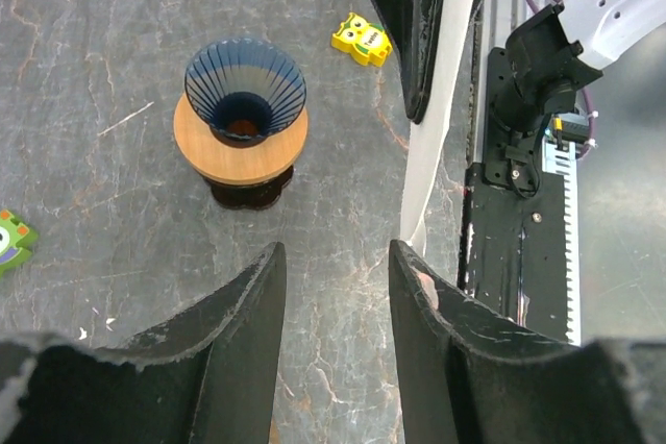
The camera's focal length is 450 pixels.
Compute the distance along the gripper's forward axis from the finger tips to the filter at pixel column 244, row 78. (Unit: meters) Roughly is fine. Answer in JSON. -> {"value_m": 0.25}
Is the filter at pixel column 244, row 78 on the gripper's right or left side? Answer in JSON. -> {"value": "left"}
